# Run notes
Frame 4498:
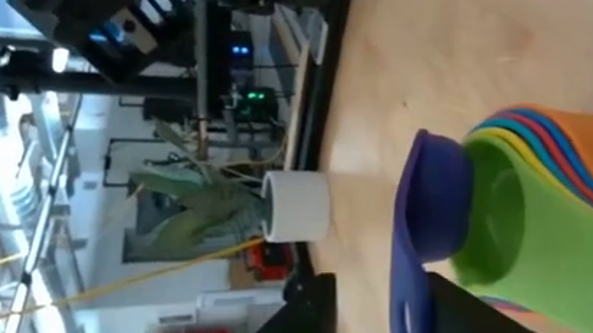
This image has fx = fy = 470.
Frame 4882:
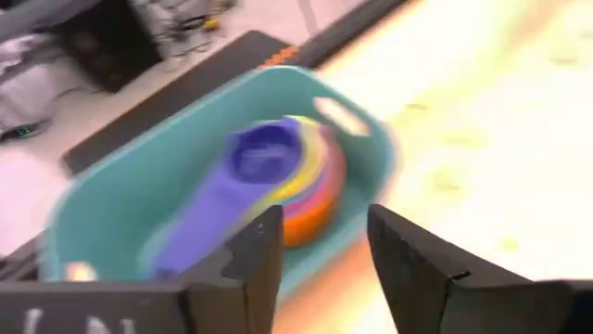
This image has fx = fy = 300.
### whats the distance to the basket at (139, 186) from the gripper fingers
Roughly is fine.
20 cm

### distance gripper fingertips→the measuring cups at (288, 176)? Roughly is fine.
10 cm

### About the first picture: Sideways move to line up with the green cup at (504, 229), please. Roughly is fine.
right: 6 cm

